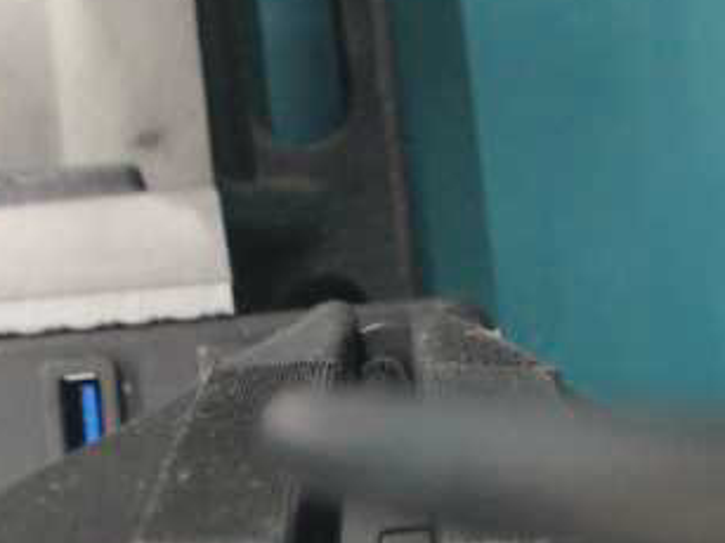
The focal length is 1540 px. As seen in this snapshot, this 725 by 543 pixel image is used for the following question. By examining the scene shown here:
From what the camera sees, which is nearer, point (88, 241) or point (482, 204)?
point (88, 241)

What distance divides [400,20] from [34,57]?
2.68 inches

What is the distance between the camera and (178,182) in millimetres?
234

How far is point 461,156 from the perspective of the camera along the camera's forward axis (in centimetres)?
26.9

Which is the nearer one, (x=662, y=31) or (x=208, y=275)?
(x=208, y=275)

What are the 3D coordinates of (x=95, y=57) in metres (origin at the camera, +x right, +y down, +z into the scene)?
(-0.041, -0.032, 0.236)

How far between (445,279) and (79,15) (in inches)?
3.00

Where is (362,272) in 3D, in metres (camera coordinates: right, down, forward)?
(0.000, 0.000, 0.253)

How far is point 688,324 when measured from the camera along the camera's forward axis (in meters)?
0.270

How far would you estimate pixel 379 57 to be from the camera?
25.9 centimetres

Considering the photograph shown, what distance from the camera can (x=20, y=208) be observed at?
0.685 ft

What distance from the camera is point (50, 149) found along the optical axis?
233 mm

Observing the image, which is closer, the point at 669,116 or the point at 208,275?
the point at 208,275

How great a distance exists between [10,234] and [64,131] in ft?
0.101

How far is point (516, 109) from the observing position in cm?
27.2

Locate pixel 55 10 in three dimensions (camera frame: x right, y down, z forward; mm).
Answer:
(-47, -40, 236)

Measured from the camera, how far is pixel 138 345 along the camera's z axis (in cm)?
20.7

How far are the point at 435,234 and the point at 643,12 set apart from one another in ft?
0.184

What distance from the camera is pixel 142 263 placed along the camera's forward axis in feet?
0.685

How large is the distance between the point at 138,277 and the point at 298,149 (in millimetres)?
56

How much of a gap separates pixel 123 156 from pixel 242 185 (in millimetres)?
22
